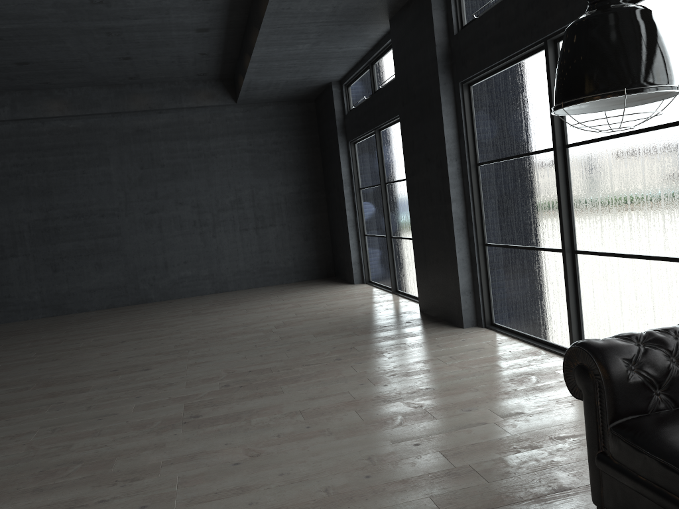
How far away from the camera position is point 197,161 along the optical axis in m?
12.0

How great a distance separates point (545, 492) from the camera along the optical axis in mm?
2890

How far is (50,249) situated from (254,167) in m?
4.28

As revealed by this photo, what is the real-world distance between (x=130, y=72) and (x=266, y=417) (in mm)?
8321

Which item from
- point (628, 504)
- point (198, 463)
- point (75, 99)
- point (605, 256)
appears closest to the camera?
point (628, 504)

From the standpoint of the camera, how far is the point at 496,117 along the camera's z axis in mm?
5830

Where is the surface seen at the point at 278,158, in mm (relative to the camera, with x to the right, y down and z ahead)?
(-1277, -1905, 12375)

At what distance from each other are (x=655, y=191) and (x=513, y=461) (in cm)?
206

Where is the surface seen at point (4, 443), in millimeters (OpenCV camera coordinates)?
(-2564, 1491, 4506)

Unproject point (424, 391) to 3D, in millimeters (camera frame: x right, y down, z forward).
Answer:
(661, 1117, 4597)

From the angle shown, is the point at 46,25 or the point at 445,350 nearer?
the point at 445,350

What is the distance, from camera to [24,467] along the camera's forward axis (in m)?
3.97

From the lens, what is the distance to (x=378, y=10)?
23.4 feet

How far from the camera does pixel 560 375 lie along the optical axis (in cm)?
461

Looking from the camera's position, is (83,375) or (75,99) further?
(75,99)

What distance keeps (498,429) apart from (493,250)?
9.32 ft

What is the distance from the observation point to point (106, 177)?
38.1 feet

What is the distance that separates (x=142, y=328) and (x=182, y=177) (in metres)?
3.99

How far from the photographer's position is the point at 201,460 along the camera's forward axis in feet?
12.3

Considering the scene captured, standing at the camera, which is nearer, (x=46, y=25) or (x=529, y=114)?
(x=529, y=114)

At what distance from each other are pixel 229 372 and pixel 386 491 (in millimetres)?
3041

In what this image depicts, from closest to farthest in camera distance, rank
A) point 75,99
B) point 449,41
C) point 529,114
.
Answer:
point 529,114 < point 449,41 < point 75,99

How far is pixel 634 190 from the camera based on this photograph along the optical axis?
4120 mm
